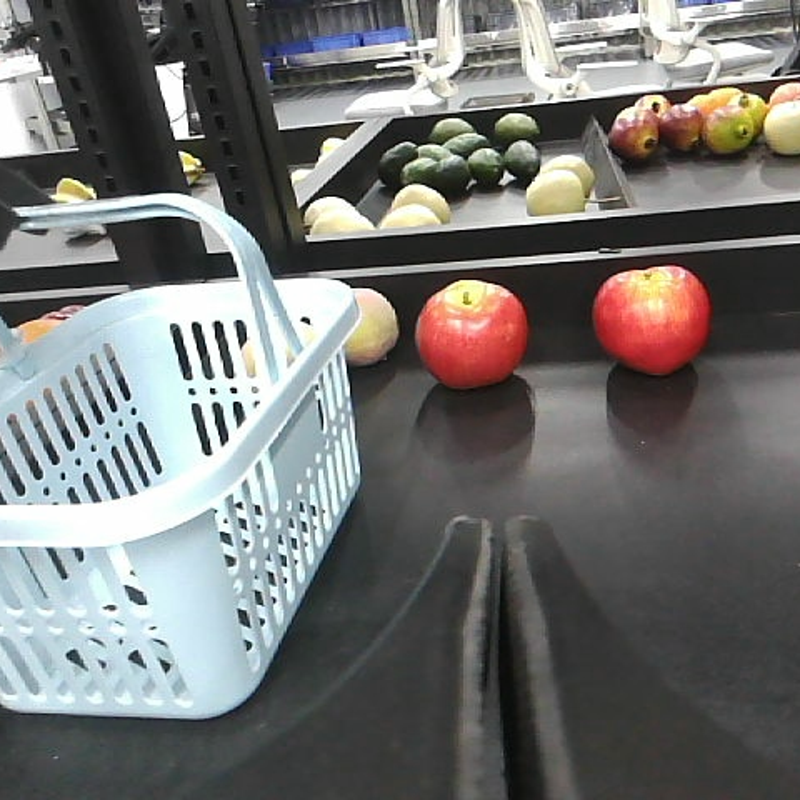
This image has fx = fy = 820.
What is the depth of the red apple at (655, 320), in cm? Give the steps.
Physical size ~ 9.5 cm
Edge pixels: (594, 320), (709, 320)
Apparent size = 709 - 594 = 115 px
Distance from the camera = focal length * physical size / apparent size = 820 * 9.5 / 115 = 67.7 cm
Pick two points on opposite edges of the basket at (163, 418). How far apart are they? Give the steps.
Physical size ~ 26.1 cm
Edge pixels: (163, 195), (163, 715)
Apparent size = 715 - 195 = 520 px
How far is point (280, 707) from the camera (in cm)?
43.5
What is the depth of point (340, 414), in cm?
54.5
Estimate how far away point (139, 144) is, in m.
0.846
